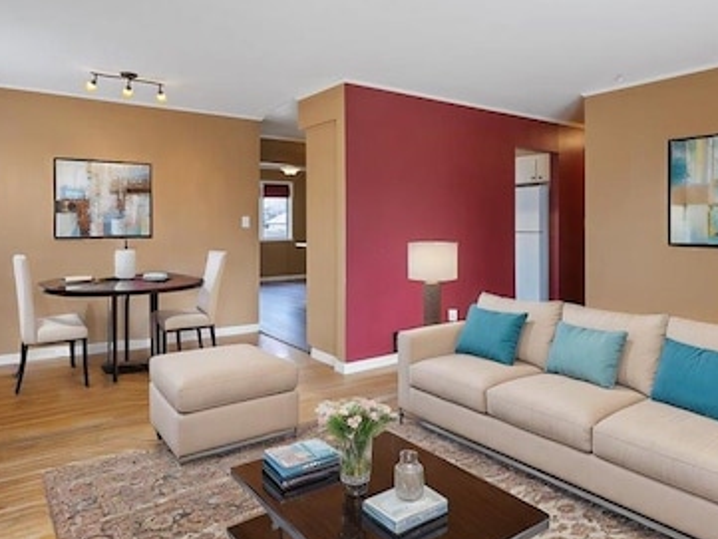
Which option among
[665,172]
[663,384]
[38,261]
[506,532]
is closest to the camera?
[506,532]

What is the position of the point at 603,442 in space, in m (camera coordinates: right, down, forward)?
(1.06, 0.74, 2.47)

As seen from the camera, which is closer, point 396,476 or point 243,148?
point 396,476

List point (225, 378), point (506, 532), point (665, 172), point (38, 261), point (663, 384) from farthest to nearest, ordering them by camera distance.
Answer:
point (38, 261) → point (665, 172) → point (225, 378) → point (663, 384) → point (506, 532)

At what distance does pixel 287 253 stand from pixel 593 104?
7.99m

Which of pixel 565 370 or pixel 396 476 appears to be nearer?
pixel 396 476

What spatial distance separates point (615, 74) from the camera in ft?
14.7

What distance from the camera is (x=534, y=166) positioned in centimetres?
674

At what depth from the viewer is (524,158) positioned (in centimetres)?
688

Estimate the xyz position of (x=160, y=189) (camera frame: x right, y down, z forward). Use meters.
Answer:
(-2.05, -0.85, 5.99)

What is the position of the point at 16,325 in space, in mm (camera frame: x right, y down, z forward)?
(-3078, 480, 5378)

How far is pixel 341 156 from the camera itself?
190 inches

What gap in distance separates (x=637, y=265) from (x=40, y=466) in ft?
14.8

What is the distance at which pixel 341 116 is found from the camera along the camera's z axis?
4812 mm

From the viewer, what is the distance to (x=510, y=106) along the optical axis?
5712 millimetres

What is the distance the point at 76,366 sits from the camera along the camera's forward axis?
5210 millimetres

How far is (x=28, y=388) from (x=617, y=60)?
202 inches

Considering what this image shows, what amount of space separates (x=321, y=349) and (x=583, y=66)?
3.34 metres

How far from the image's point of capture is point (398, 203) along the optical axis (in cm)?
518

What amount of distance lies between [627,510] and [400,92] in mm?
3798

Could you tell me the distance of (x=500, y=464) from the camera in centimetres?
307

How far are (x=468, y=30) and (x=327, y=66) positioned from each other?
4.16 feet

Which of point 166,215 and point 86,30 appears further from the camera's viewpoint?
point 166,215
